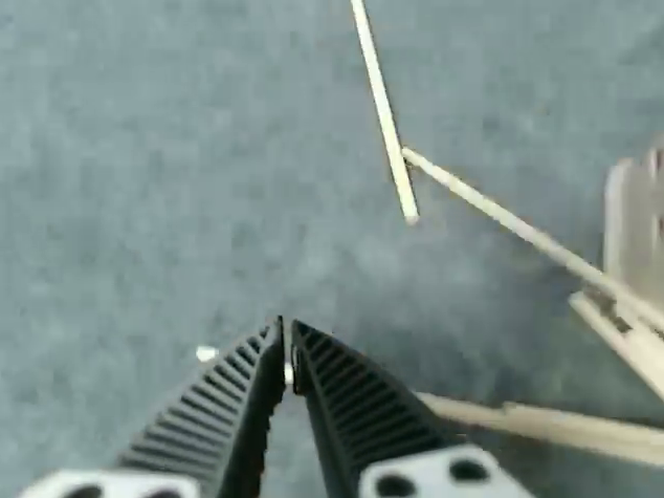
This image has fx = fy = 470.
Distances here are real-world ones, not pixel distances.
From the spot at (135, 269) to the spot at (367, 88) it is 12.9 centimeters.
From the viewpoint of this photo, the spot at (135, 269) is 19.2 centimeters away.
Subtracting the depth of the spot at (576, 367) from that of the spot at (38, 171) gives 5.1 centimeters.
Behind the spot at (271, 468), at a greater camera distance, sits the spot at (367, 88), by 6.1 centimeters.
